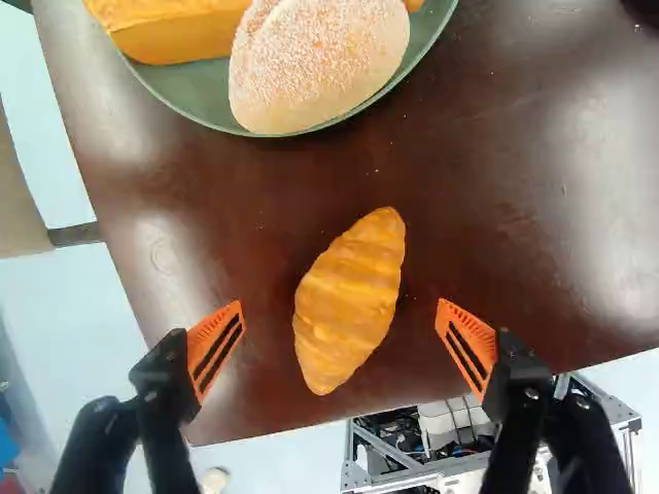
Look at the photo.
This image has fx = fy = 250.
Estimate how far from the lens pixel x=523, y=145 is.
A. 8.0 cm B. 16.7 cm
B
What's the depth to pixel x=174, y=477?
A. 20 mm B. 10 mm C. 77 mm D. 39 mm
C
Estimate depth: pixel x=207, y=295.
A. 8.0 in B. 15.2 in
A
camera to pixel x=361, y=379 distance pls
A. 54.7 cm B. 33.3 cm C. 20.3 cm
C
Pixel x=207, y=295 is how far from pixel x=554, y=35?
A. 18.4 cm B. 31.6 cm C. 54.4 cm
B
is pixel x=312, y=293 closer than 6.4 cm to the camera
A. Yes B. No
B
